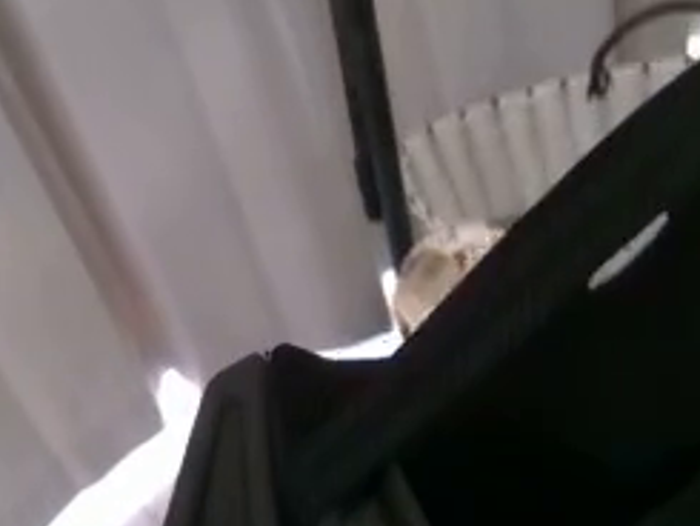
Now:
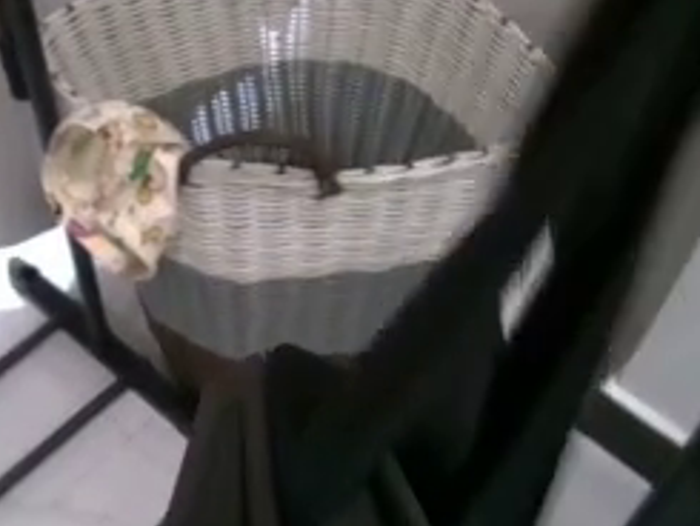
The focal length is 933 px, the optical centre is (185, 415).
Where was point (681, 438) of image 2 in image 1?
out of view
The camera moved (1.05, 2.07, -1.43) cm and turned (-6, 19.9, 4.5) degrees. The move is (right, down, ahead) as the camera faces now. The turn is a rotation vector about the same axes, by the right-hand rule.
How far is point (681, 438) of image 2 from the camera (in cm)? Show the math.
In image 1: out of view, so can't triangulate
Estimated depth ≈ 105.3 cm
